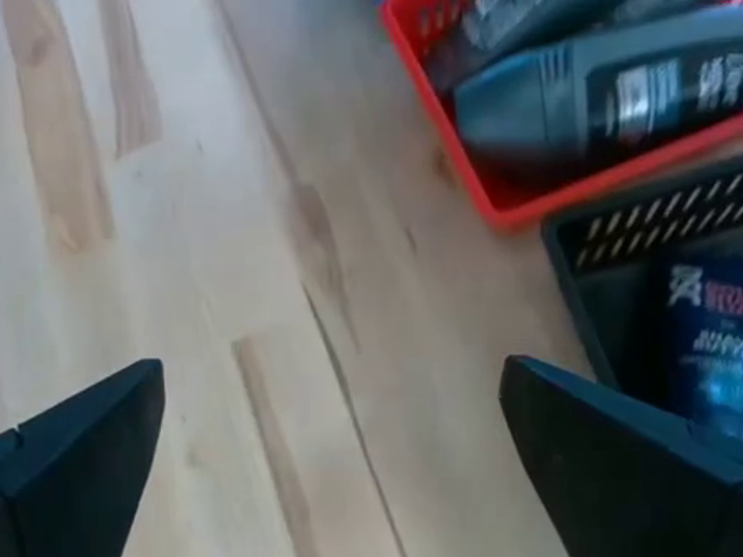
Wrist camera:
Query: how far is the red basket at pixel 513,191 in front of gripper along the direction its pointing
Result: around 12.8 centimeters
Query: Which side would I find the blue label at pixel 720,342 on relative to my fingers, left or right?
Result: right
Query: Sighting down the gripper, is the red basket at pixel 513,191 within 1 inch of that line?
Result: no
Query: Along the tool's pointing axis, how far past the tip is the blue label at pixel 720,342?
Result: around 6.6 centimeters
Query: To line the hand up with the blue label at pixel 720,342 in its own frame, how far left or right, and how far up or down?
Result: right 13.2 centimeters, down 2.0 centimeters
